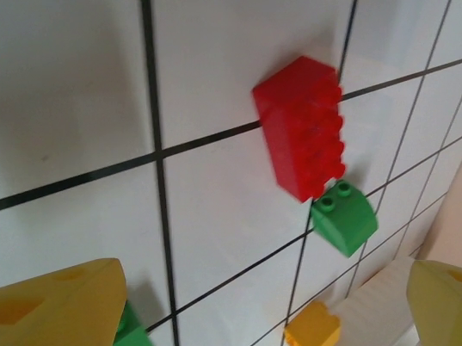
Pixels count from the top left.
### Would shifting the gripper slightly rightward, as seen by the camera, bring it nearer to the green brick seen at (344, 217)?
yes

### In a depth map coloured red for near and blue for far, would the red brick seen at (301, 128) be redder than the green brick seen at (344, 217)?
yes

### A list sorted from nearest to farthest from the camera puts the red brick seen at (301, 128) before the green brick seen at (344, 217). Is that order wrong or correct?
correct

